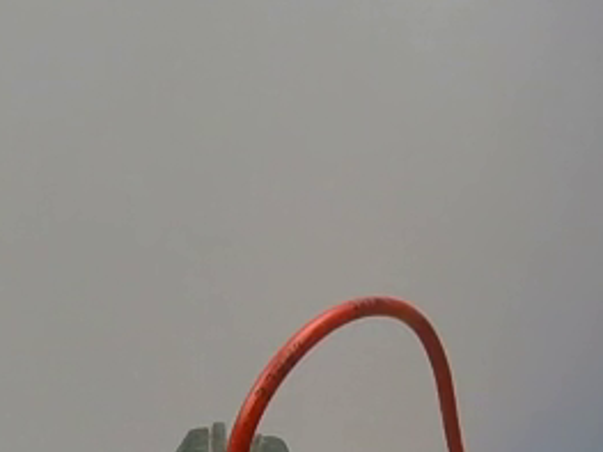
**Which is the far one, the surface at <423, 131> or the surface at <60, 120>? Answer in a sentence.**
For the surface at <423, 131> versus the surface at <60, 120>, the deeper object is the surface at <423, 131>.

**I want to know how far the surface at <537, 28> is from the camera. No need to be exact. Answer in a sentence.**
The surface at <537, 28> appears at a camera distance of 858 mm.

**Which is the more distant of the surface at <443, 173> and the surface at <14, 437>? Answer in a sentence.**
Out of the surface at <443, 173> and the surface at <14, 437>, the one further from the camera is the surface at <443, 173>.

